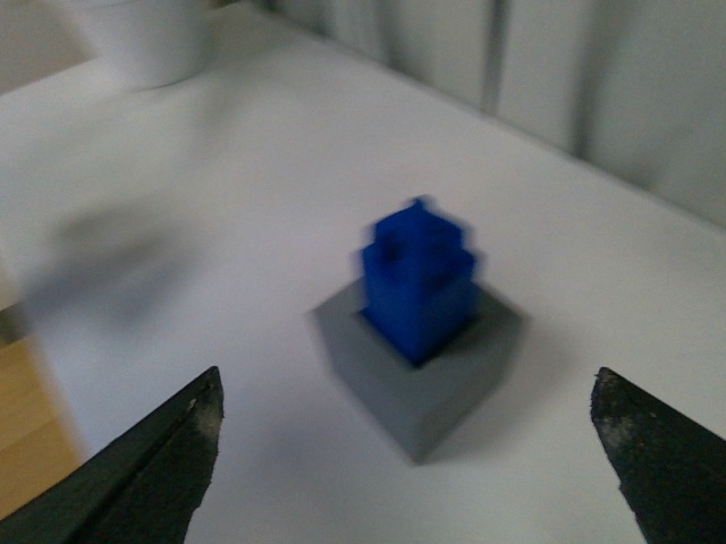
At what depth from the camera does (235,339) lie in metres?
0.354

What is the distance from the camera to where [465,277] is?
8.68 inches

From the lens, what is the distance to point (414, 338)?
0.225 meters

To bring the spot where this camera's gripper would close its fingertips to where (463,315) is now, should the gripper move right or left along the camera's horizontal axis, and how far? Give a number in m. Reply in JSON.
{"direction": "right", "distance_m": 0.047}

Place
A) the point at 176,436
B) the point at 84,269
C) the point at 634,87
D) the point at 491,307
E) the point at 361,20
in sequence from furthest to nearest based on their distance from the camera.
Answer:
1. the point at 361,20
2. the point at 84,269
3. the point at 634,87
4. the point at 491,307
5. the point at 176,436

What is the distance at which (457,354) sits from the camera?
9.68 inches

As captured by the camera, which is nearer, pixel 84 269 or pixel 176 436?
pixel 176 436

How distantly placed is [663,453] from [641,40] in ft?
1.251

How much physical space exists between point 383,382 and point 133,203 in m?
0.377

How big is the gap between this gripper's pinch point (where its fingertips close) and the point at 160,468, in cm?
5.0

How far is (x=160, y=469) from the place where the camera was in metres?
0.073

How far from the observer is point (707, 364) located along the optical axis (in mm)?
312

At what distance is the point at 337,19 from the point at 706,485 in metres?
0.700

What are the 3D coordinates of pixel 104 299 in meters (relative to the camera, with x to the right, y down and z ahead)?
(-0.226, 0.020, 0.392)

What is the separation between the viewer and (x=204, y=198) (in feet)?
1.552

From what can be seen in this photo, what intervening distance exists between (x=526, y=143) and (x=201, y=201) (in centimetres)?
35.3

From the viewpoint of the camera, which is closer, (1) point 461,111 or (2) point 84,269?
(2) point 84,269

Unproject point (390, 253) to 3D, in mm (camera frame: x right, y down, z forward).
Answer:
(13, -11, 213)

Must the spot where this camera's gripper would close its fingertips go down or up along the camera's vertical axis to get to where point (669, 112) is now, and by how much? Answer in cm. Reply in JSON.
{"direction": "up", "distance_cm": 15.7}

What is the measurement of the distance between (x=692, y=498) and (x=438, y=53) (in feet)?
1.736

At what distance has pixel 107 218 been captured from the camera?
0.465 m

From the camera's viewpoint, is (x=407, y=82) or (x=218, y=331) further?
(x=407, y=82)

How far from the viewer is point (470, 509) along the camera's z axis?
26.8 cm

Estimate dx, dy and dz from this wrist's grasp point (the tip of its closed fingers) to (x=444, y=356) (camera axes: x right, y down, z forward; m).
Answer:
(0.036, 0.020, 0.144)

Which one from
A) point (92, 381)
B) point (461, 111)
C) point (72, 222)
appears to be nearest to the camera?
point (92, 381)

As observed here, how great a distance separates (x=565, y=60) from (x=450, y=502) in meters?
0.374

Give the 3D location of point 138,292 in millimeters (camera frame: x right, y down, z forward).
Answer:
(-197, 14, 395)
